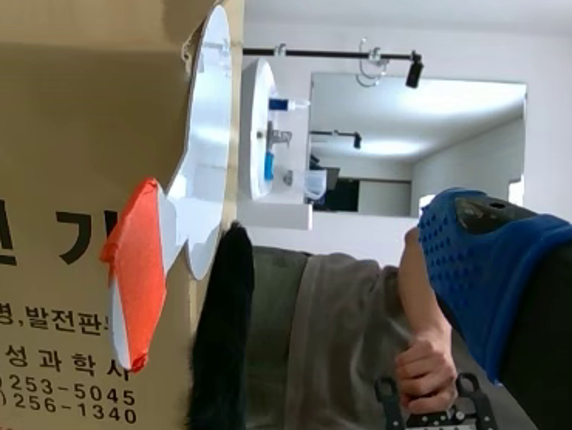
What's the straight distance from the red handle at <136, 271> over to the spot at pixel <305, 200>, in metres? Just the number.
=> 2.396
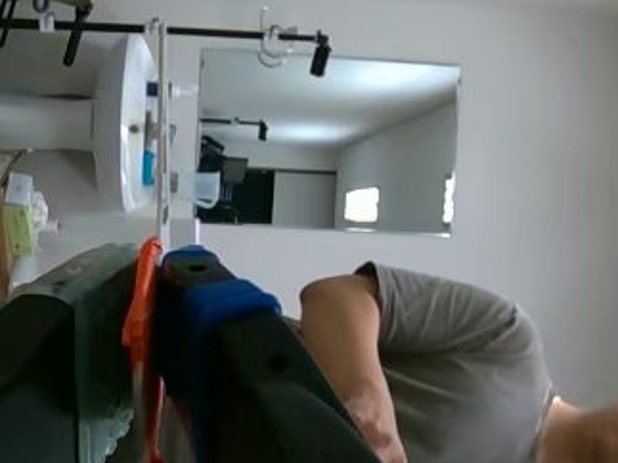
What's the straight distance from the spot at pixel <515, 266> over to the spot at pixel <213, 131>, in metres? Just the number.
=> 1.103
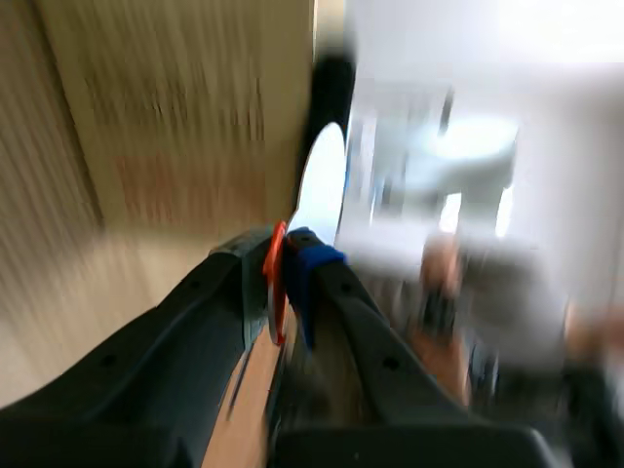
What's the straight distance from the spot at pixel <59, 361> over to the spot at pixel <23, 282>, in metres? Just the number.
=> 0.045
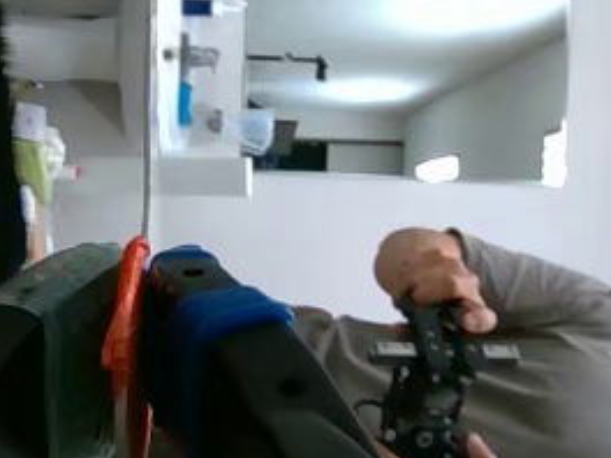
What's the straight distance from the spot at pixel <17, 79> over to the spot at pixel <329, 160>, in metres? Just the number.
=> 0.875
